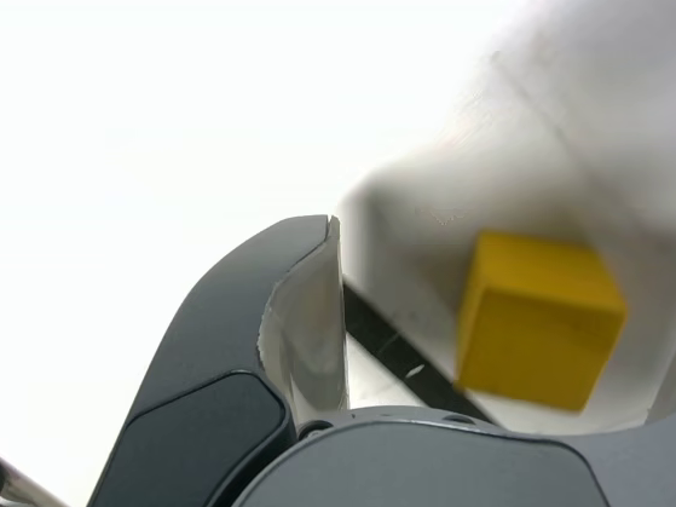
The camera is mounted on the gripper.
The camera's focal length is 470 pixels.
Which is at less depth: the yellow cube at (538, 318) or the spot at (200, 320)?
spot at (200, 320)
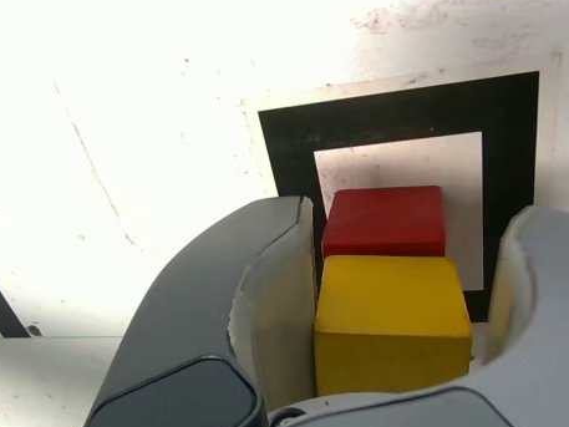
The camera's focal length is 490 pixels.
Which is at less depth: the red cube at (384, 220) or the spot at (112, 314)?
red cube at (384, 220)
